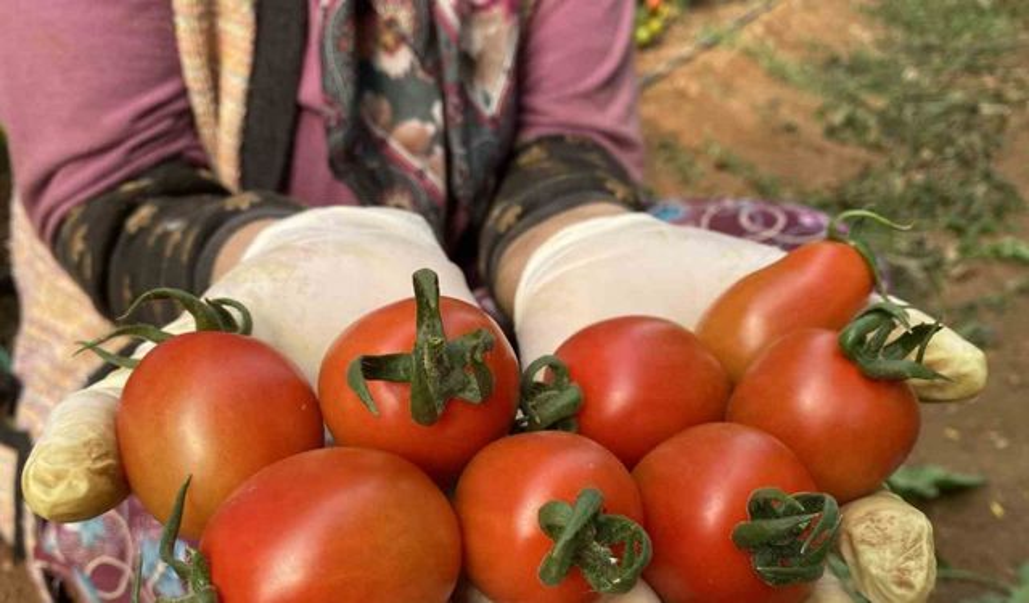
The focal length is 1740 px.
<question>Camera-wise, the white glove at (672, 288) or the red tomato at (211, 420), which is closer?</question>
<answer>The red tomato</answer>
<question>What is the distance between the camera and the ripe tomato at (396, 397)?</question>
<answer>~20.0 inches</answer>
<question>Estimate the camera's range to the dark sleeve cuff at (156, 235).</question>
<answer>~29.0 inches</answer>
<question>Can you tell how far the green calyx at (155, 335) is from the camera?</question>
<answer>~21.4 inches</answer>
